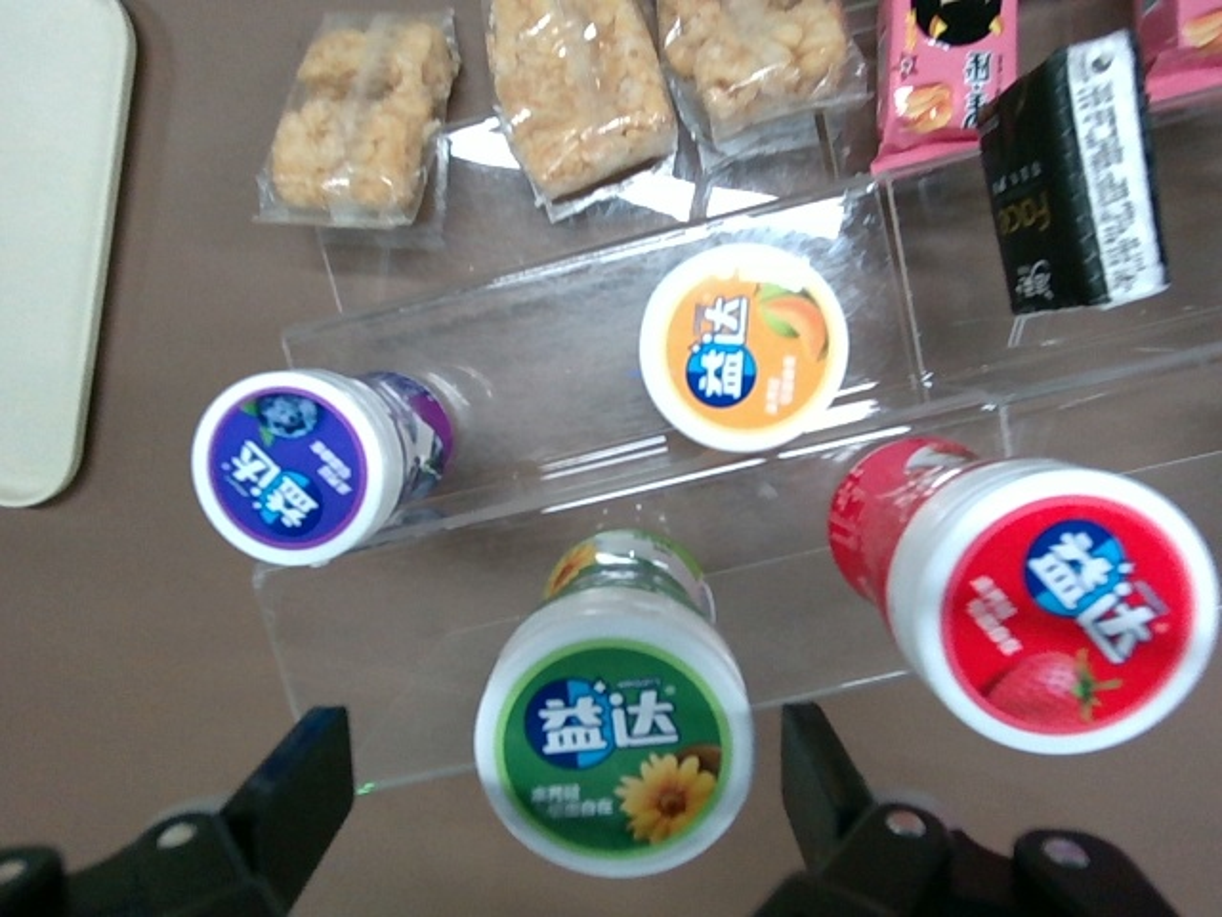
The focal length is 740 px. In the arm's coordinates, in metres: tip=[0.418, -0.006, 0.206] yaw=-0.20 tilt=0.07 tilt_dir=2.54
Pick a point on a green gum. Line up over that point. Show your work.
Green gum: at (613, 730)
Going straight down, the gripper lands at: (573, 712)
Error right in the picture ≈ 0.010 m
Error up in the picture ≈ 0.003 m
Picture right, in the arm's axes = (cos(yaw), sin(yaw)) = (cos(-0.20), sin(-0.20)) = (0.980, -0.199)
Picture up, in the arm's axes = (-sin(yaw), cos(yaw)) = (0.199, 0.980)
Move = error right · picture right + error up · picture up = 0.010 · (0.980, -0.199) + 0.003 · (0.199, 0.980) = (0.010, 0.001) m
Target = tip + move = (0.418, -0.006) + (0.010, 0.001) = (0.428, -0.005) m
Length of the move = √(0.010² + 0.001²) = 0.010 m
Already lined up (within 0.02 m)? 0.010 < 0.02, so yes
